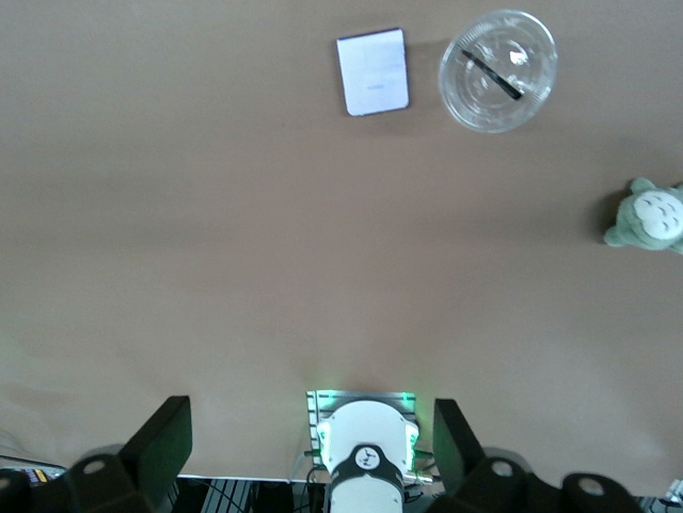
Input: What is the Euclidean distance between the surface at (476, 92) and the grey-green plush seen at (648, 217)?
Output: From the surface at (476, 92) to the grey-green plush seen at (648, 217) it is 276 mm.
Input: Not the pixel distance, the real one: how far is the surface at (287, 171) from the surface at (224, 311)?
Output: The surface at (224, 311) lies at a distance from the surface at (287, 171) of about 262 mm.
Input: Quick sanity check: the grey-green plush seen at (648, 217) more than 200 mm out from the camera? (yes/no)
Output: Yes.
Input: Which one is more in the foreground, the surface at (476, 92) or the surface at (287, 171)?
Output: Between the surface at (476, 92) and the surface at (287, 171), the one closer to the camera is the surface at (476, 92).
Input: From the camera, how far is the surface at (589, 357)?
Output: The range from the camera to the surface at (589, 357) is 669 mm.
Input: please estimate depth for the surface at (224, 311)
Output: The surface at (224, 311) sits 670 mm from the camera.
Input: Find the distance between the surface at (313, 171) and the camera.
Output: The camera sees the surface at (313, 171) at a depth of 553 mm.
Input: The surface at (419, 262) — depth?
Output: The depth at the surface at (419, 262) is 607 mm.
